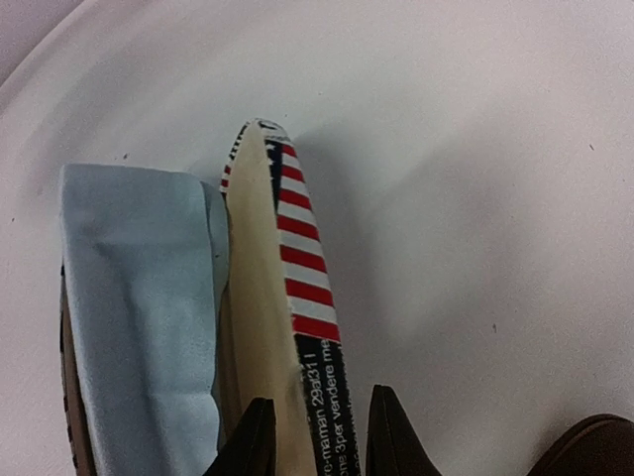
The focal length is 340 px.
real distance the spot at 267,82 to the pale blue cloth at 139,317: 132 mm
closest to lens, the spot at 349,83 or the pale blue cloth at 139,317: the pale blue cloth at 139,317
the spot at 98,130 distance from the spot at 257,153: 164 mm
